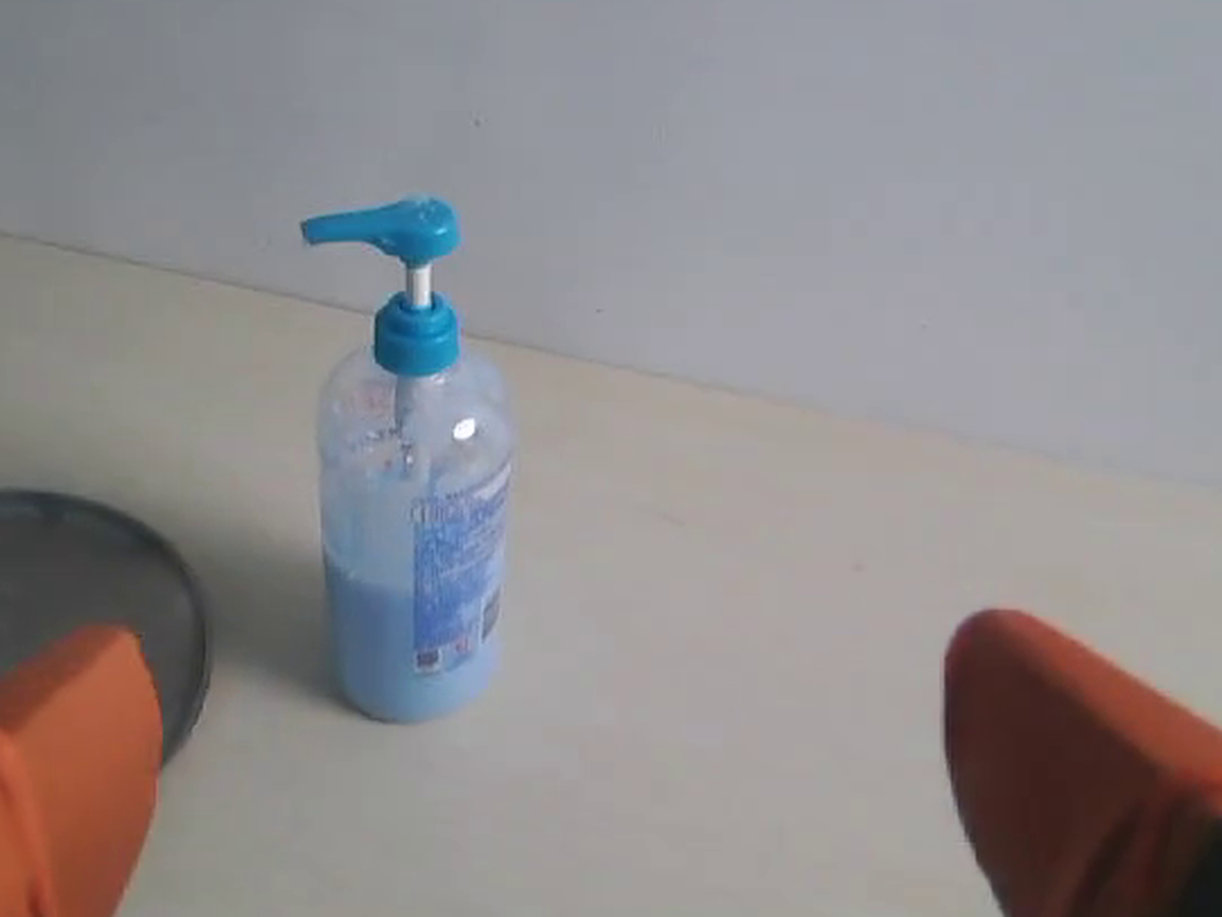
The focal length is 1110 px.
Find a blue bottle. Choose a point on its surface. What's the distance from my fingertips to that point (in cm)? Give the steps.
Where the fingertips would meet: at (556, 708), depth ≈ 12.0 cm
Blue bottle: at (414, 549), depth ≈ 47.8 cm
Forward = object depth - fingertip depth = 47.8 - 12.0 = 35.8 cm
Right of the fingertips ≈ -5.6 cm
Down from the fingertips ≈ 3.2 cm
Distance = √(forward² + right² + down²) = √(35.8² + (-5.6)² + 3.2²) = 36.4 cm
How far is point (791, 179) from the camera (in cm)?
67.0
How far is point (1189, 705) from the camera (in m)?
0.60
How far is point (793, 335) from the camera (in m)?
0.74
